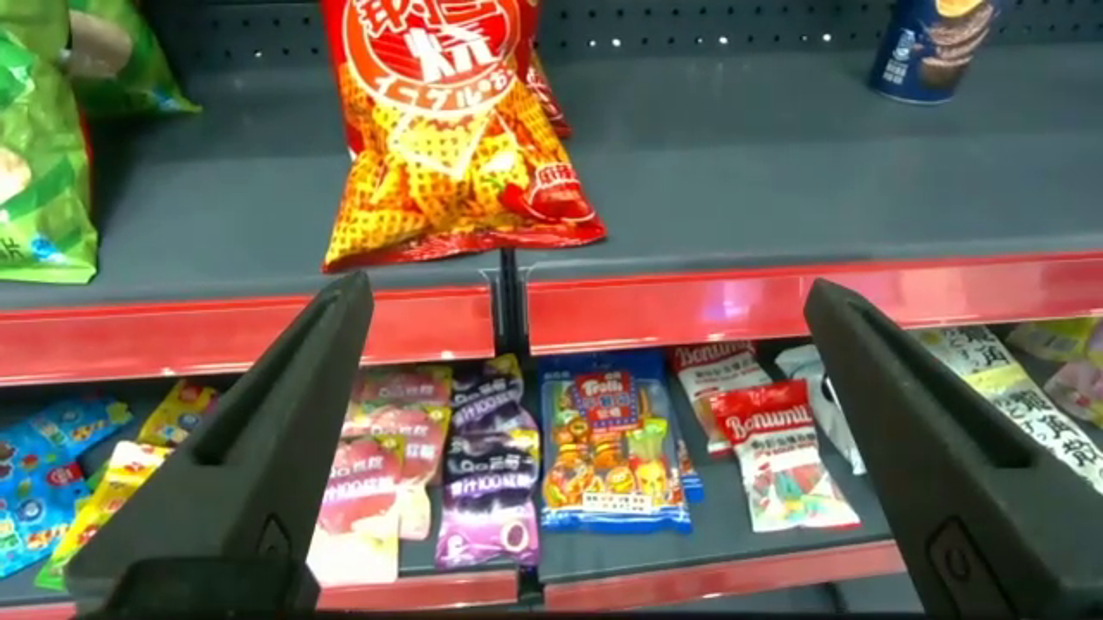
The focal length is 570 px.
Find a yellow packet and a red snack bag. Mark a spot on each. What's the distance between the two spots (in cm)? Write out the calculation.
Yellow packet: at (190, 402), depth ≈ 69.2 cm
Red snack bag: at (764, 414), depth ≈ 68.3 cm
Gap across the image ≈ 70.0 cm
Depth gap = 69.2 - 68.3 = 0.9 cm
Total distance = √(gap across the image² + depth gap²) = √(70.0² + 0.9²) = 70.0 cm
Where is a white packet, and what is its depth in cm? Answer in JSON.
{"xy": [798, 360], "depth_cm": 74.4}
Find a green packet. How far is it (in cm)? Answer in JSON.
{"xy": [112, 57], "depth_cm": 39.5}
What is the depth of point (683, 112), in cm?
43.1
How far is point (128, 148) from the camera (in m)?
0.394
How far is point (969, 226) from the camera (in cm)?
32.7
